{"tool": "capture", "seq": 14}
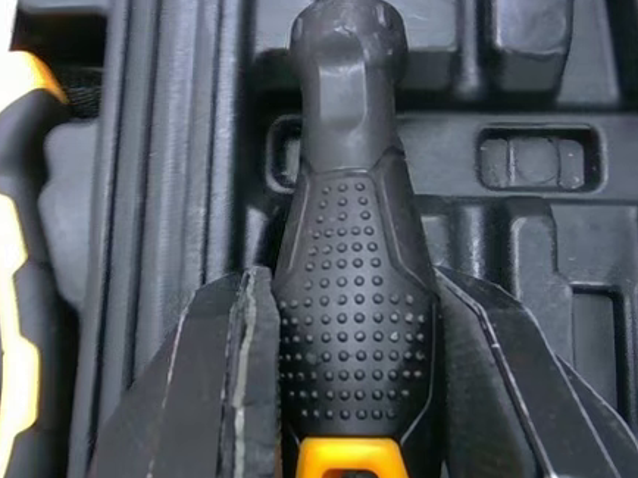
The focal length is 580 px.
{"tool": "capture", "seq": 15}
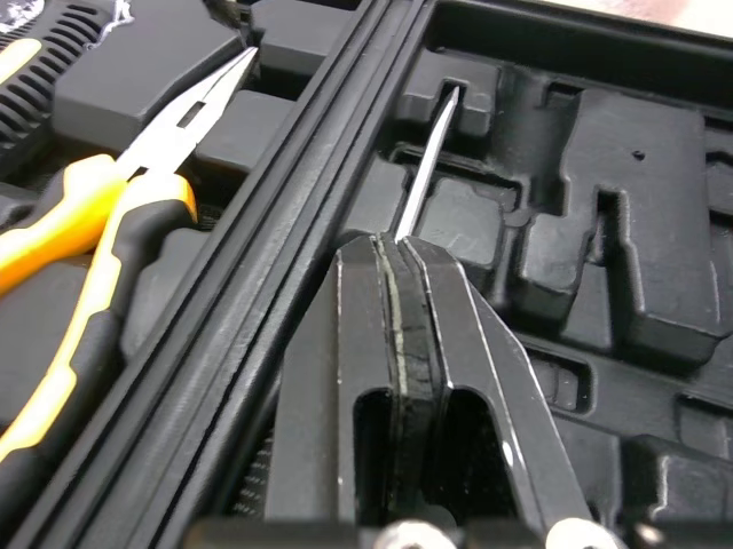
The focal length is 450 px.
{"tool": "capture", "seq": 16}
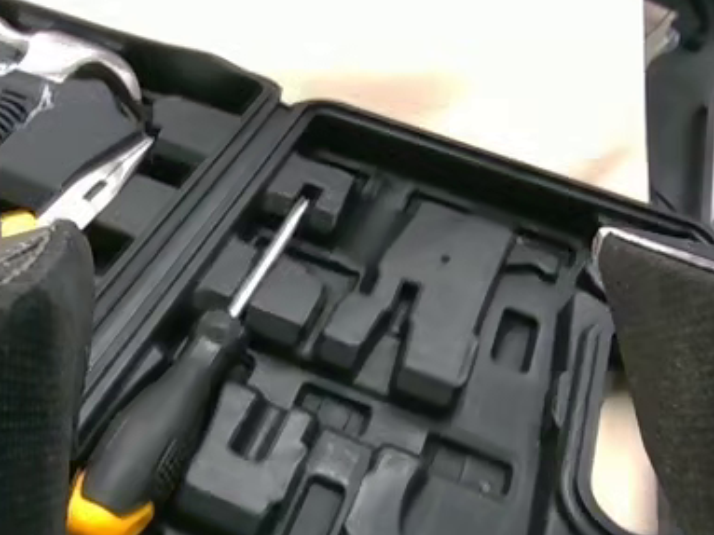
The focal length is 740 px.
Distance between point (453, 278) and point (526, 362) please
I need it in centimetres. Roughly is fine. 4 centimetres
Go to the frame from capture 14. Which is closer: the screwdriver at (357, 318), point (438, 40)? the screwdriver at (357, 318)
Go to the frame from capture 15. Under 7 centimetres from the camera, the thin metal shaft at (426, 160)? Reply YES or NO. NO
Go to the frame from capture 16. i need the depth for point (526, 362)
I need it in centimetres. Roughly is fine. 27 centimetres
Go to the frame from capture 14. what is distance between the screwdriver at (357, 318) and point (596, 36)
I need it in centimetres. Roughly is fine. 8 centimetres
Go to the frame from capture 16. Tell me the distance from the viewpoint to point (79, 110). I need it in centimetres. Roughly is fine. 31 centimetres
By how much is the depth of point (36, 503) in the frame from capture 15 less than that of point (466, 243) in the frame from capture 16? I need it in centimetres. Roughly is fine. 22 centimetres
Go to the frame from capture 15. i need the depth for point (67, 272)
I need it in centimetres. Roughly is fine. 11 centimetres
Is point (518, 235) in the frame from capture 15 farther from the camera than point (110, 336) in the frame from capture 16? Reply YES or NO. NO
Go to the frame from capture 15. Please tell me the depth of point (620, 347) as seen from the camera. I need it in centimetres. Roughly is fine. 11 centimetres
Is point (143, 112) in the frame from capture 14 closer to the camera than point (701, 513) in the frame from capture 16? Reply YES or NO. NO
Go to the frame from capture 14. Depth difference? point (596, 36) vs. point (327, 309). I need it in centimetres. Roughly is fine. 4 centimetres
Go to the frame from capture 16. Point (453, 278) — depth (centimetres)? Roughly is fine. 28 centimetres
